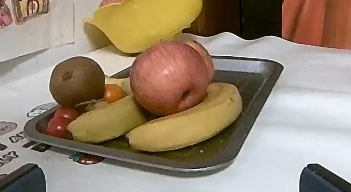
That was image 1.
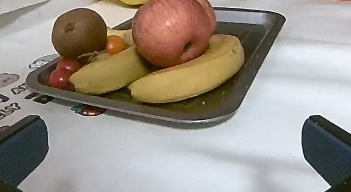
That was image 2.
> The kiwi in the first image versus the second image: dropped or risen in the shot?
dropped
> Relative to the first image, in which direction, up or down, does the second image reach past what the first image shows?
down
